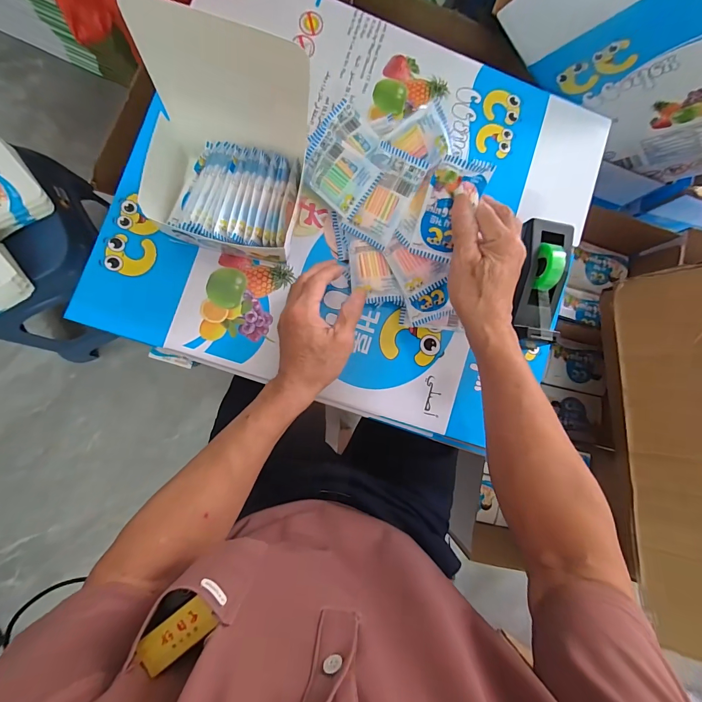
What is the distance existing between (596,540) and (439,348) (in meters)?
0.249

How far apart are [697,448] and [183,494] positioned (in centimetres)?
60.9

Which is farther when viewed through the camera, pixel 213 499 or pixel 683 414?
pixel 683 414

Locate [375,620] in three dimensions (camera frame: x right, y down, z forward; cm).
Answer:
(1.7, 18.6, 24.1)

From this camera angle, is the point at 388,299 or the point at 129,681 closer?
the point at 129,681

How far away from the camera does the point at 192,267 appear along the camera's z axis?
0.423 m

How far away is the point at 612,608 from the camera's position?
0.253 meters

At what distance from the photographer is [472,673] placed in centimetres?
21.3

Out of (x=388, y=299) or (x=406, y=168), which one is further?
(x=388, y=299)

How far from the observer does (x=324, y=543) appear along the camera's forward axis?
1.088 ft

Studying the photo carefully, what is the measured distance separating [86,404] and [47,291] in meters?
0.458

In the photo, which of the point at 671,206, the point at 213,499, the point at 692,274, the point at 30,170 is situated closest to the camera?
the point at 213,499

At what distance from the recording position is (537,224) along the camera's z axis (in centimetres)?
41.6

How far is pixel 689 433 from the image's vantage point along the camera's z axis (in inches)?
17.88

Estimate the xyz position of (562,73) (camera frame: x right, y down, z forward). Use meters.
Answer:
(0.332, -0.435, 0.549)

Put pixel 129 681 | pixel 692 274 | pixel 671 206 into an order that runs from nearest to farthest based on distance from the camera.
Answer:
pixel 129 681
pixel 692 274
pixel 671 206

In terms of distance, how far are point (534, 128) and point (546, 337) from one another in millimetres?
310

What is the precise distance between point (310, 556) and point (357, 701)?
0.421ft

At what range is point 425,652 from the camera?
0.223 metres

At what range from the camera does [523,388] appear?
0.325 metres

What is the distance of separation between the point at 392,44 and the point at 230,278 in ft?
1.263

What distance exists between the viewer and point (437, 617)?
0.254 m

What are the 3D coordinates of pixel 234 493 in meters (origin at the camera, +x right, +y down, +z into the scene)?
(-0.112, 0.137, 0.337)
